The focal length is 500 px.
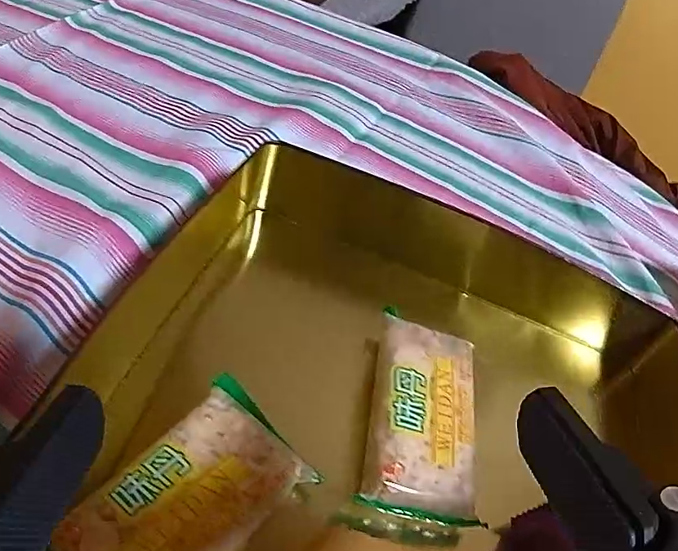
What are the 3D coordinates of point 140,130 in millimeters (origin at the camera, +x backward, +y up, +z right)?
(-315, 98, -136)

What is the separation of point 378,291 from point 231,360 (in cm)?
9.3

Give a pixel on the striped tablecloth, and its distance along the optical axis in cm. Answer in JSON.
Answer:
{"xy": [3, 128], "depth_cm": 28.1}

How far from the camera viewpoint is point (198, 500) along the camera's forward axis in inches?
6.17

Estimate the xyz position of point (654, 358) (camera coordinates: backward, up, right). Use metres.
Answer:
(-0.264, -0.054, 0.196)

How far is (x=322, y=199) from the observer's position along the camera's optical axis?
0.281 m

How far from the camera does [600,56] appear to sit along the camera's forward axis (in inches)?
32.16

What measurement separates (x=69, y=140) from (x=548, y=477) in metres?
0.326

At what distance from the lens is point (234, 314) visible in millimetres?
245

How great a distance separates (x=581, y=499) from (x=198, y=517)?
4.89 inches

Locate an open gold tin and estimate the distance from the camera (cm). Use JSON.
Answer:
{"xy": [395, 226], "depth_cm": 28.0}

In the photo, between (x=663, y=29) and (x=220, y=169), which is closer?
(x=220, y=169)

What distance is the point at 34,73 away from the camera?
0.331 meters

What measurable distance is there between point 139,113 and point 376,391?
25.6 centimetres

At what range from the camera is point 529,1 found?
2.685ft

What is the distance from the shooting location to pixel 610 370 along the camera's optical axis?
28.6cm

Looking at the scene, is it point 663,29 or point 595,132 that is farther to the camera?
point 663,29

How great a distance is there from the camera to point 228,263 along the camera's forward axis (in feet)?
0.867

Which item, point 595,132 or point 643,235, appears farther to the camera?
point 595,132
